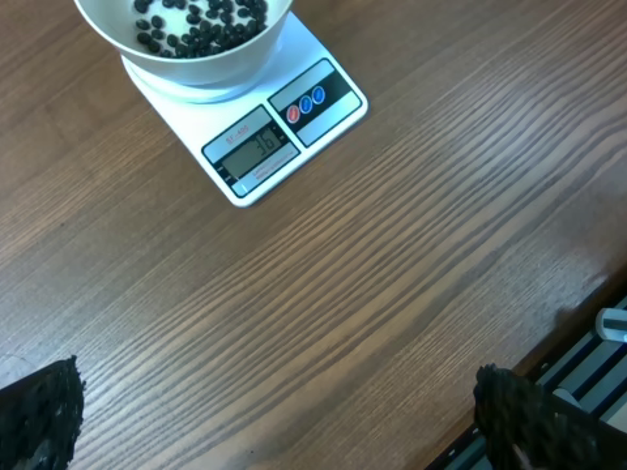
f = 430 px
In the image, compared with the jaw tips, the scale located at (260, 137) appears higher.
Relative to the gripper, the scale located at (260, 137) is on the left.
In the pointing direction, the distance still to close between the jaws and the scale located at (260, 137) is 29.2 centimeters.
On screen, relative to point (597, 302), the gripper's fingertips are lower.
